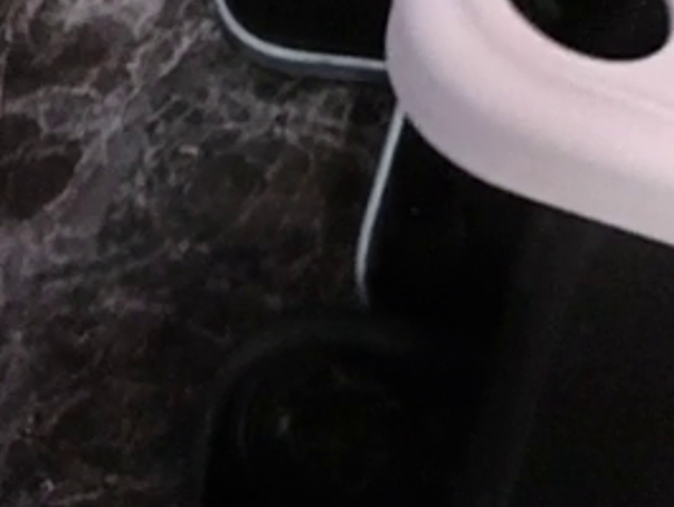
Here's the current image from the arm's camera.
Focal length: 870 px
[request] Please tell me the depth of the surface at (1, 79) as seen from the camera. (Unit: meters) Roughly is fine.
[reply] 0.11 meters.
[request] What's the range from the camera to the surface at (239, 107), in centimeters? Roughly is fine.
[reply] 11 centimeters.
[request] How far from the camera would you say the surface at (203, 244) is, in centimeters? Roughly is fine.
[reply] 11 centimeters.
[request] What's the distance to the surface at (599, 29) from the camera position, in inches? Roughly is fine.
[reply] 3 inches.
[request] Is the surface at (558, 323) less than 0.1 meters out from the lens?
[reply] Yes.
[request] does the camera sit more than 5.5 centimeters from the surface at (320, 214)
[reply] Yes.
